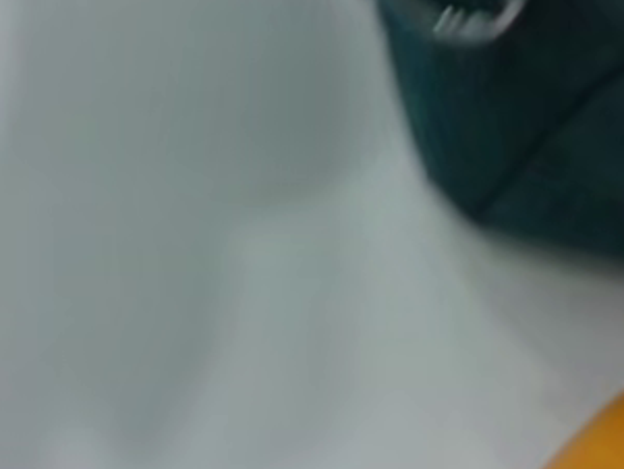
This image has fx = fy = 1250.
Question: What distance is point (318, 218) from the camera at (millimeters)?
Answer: 368 millimeters.

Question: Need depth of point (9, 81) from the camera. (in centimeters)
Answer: 40.1 centimeters.

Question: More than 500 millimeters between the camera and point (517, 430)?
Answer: No.

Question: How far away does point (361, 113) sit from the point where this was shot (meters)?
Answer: 0.381 meters.

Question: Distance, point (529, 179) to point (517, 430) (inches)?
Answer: 2.7 inches.

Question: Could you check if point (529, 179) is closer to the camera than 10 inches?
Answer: No.

